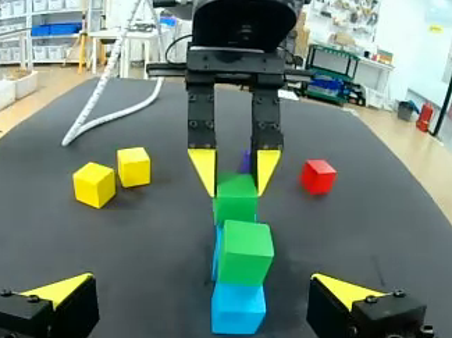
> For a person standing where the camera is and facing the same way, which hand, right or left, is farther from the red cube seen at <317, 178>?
left
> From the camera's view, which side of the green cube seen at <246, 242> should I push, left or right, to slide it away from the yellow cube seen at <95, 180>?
left
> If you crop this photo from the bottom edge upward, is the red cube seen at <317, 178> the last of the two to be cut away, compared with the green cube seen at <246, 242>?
yes
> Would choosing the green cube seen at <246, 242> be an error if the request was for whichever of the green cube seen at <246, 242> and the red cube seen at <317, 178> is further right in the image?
yes
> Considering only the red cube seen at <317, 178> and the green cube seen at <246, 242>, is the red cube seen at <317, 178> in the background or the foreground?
the background
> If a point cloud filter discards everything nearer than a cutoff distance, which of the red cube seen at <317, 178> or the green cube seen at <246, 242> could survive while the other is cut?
the red cube
